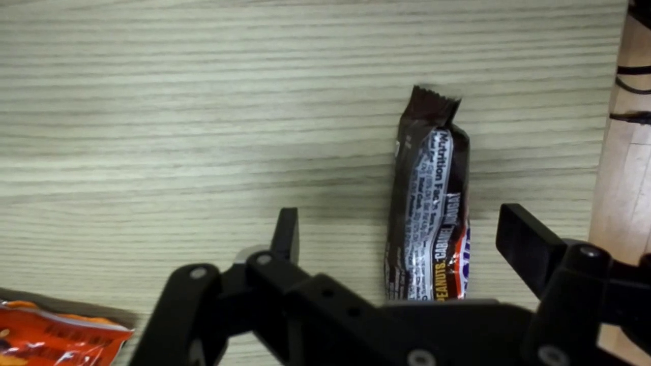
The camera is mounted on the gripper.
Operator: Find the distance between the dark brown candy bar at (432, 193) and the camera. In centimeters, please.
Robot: 15.4 cm
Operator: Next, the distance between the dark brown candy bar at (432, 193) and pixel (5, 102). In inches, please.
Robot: 7.7 in
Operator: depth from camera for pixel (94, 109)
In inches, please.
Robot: 6.7 in
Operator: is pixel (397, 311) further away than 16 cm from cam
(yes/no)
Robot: no
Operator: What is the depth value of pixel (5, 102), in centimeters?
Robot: 17.1 cm
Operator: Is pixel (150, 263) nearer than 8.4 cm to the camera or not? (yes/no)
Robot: no
